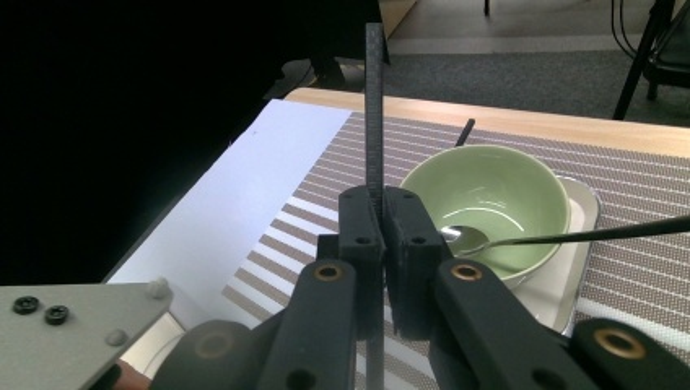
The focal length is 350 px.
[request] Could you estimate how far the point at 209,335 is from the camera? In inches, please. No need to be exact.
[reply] 2
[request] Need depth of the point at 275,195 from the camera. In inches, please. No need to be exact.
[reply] 17
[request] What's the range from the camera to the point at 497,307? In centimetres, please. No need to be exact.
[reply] 6
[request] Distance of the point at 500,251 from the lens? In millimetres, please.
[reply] 270
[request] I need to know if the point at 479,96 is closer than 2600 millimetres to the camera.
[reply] Yes
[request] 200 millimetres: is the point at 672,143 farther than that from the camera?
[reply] Yes
